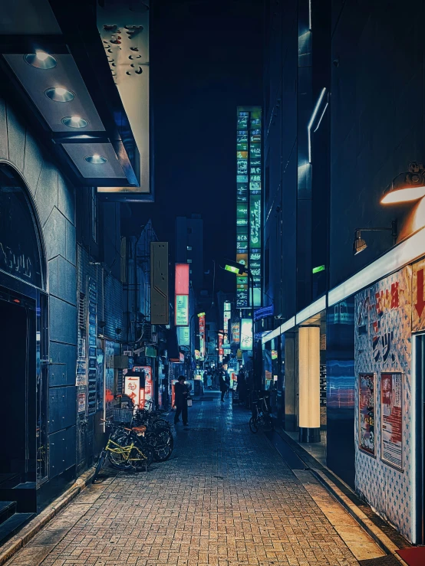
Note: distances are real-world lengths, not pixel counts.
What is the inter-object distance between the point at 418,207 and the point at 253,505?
5873mm

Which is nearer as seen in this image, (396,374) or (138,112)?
(396,374)

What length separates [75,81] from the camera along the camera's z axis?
27.9 feet

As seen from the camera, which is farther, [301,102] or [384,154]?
[301,102]

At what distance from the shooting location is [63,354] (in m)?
11.5

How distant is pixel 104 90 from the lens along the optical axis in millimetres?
9070

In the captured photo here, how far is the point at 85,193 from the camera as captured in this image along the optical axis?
1384 cm

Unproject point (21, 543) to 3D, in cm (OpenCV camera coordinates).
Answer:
(-252, 345, 803)

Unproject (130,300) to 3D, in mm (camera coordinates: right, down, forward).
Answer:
(-3203, 692, 23797)

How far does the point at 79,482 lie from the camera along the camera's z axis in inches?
482

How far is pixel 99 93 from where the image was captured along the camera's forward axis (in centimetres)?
878

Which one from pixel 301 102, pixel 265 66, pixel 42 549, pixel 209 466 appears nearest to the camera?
pixel 42 549

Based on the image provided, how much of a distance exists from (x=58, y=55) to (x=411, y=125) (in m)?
4.65

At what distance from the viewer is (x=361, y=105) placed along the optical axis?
1092cm

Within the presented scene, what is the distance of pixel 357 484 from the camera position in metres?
10.9

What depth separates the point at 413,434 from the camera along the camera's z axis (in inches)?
299

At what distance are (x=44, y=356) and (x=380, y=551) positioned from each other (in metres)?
5.96

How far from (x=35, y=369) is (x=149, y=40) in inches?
314

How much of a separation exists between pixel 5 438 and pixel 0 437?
0.28 ft

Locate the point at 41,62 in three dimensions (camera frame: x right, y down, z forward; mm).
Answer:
(-2244, -2892, 7945)

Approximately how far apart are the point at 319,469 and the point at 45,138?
9348mm

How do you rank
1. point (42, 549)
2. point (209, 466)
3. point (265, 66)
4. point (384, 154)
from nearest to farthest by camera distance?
1. point (42, 549)
2. point (384, 154)
3. point (209, 466)
4. point (265, 66)

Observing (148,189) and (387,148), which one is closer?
(387,148)
